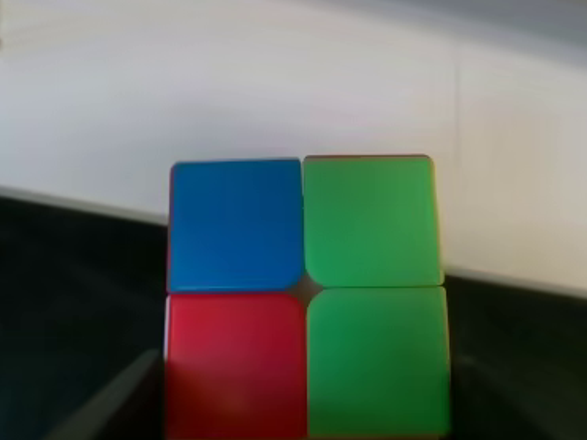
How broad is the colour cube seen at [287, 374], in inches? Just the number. 1.9
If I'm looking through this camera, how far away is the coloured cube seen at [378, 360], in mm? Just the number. 86
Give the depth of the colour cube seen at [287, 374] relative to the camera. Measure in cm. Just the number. 8.6
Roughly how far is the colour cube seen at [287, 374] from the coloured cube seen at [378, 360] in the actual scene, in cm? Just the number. 1.5
